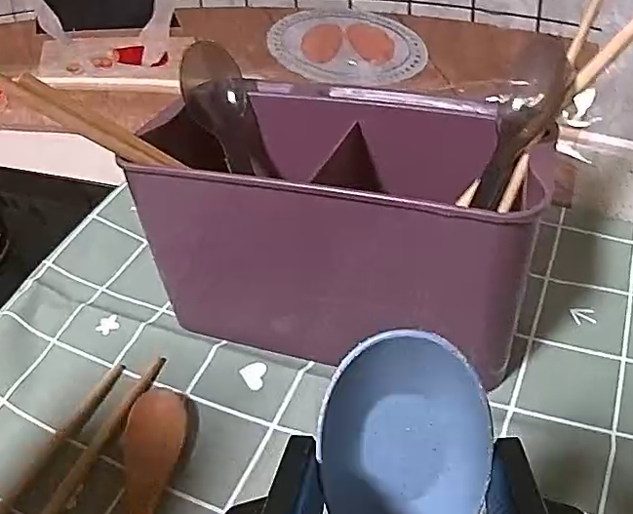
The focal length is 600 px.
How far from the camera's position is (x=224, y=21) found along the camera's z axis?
1.385 ft

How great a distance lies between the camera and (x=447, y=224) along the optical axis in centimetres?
21.3

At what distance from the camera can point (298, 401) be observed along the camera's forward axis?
277 millimetres

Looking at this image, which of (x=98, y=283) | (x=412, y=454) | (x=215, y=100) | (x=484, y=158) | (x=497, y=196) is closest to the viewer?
(x=412, y=454)

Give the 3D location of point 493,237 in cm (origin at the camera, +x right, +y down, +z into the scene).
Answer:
(6.3, -0.7, 21.0)

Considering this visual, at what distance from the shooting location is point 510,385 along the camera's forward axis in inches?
10.66

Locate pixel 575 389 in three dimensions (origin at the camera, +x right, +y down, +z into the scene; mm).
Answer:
(123, 63, 264)

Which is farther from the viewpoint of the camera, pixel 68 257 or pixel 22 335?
pixel 68 257

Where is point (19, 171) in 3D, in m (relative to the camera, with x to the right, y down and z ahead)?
(-0.275, -0.081, 0.501)

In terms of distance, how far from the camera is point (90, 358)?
1.031 feet

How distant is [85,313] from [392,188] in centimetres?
19.4

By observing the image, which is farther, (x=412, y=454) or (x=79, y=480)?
(x=79, y=480)

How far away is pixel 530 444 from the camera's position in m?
0.243

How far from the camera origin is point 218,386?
29.0cm

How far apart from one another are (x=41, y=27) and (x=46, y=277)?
286mm

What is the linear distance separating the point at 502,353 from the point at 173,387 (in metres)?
0.162

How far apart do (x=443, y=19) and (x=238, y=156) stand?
157 millimetres

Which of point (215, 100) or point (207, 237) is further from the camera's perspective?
point (215, 100)

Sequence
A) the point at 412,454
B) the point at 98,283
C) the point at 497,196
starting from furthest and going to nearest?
the point at 98,283 > the point at 497,196 > the point at 412,454

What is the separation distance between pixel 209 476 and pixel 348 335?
9.0 cm

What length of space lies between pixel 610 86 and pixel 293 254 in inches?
8.85

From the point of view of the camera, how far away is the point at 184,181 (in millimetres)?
250

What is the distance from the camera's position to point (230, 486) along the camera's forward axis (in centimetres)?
24.7
